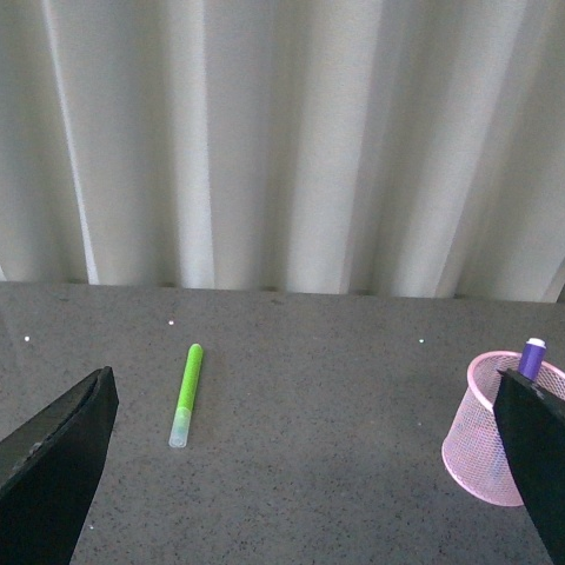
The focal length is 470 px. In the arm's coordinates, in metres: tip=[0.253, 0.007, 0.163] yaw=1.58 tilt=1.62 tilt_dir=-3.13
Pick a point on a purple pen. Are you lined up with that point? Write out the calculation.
Purple pen: at (534, 350)
Where the gripper would land, going straight down: below the picture
Error right in the picture: about 0.224 m
Error up in the picture: about 0.238 m
Picture right, in the arm's axes = (cos(yaw), sin(yaw)) = (cos(1.58), sin(1.58)) = (-0.009, 1.000)
Picture up, in the arm's axes = (-sin(yaw), cos(yaw)) = (-1.000, -0.009)
Move = error right * picture right + error up * picture up = 0.224 * (-0.009, 1.000) + 0.238 * (-1.000, -0.009) = (-0.240, 0.222) m
New position = tip + move = (0.253, 0.007) + (-0.240, 0.222) = (0.013, 0.229) m
Distance to move = sqrt((-0.240)^2 + 0.222^2) = 0.327 m
Lined up (within 0.02 m)? 0.327 >= 0.02, so no
